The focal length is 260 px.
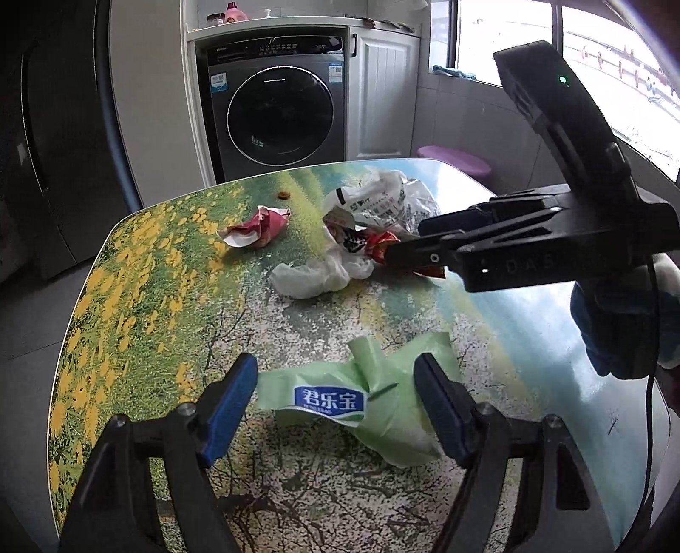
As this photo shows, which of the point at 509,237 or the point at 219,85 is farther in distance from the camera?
the point at 219,85

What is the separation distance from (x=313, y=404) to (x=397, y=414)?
0.121 ft

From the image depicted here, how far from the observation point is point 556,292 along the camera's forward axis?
0.196 m

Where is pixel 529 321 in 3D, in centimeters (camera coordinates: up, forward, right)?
(-2.9, 17.3, 16.1)

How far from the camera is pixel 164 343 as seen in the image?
16.2 centimetres

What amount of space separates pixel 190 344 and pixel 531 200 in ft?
0.835

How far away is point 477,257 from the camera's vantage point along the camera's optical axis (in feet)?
0.315

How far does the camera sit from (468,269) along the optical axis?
10.0 cm

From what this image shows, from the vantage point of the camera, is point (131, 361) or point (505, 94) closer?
point (131, 361)

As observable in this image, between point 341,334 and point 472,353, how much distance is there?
0.092 m

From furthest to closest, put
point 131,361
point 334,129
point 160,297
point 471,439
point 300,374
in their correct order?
point 334,129 → point 160,297 → point 131,361 → point 300,374 → point 471,439

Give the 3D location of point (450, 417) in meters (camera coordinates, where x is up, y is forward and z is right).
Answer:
(-0.042, 0.071, 0.037)

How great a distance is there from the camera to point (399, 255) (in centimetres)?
15.8

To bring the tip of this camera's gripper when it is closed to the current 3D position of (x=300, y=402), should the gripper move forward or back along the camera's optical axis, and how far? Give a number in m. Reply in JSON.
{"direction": "back", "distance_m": 0.026}

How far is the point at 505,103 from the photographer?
25.73 inches

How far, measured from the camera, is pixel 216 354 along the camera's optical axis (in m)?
0.159

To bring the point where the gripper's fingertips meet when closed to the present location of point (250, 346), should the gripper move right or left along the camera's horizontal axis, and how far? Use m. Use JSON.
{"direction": "left", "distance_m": 0.057}

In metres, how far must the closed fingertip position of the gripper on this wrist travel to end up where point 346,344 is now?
0.037

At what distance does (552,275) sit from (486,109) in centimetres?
112.0

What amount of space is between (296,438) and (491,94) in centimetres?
120.7

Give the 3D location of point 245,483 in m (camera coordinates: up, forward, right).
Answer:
(-0.104, 0.103, -0.048)

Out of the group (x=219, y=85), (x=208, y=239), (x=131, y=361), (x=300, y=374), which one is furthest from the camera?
(x=219, y=85)

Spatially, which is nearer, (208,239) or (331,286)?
(331,286)

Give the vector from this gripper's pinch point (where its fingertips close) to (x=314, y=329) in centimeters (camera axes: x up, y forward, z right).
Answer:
(0.6, 4.4, -1.5)

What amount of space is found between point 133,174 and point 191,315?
3.586 ft

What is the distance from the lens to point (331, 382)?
11.2 cm

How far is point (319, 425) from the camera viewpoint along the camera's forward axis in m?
0.129
